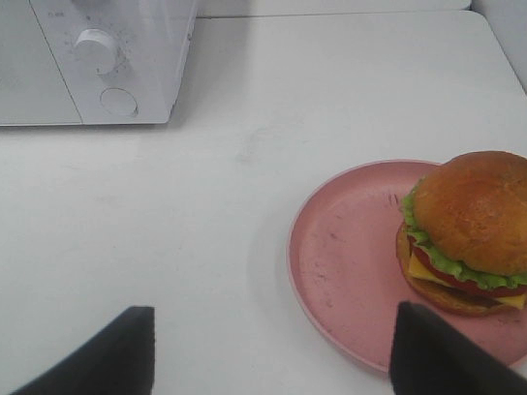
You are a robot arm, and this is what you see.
lateral correction for the burger at pixel (x=486, y=232): right
lateral correction for the pink plate at pixel (x=351, y=261): right
forward reach from the jaw tips to the burger at pixel (x=486, y=232): 7.1in
the pink plate at pixel (x=351, y=261) distance along gripper axis: 10.3in
